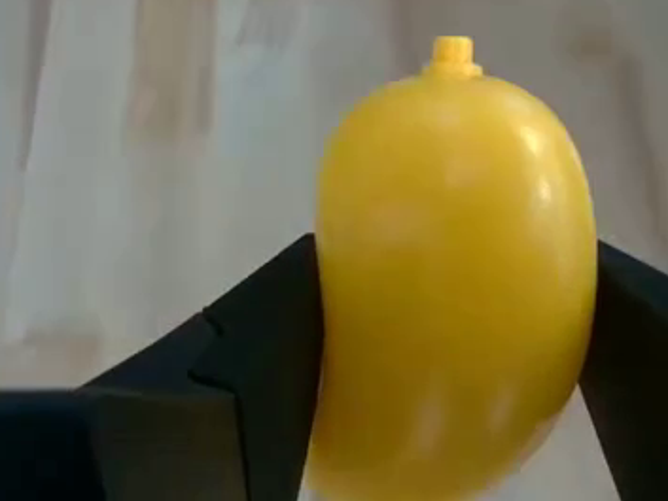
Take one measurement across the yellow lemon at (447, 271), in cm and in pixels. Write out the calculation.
True size ≈ 4.0 cm
Edges: (317, 267), (597, 277)
Apparent size = √((597 - 317)² + (277 - 267)²) = 280 px
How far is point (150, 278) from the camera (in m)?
0.27
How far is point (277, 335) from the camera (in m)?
0.07
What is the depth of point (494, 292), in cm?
7.9
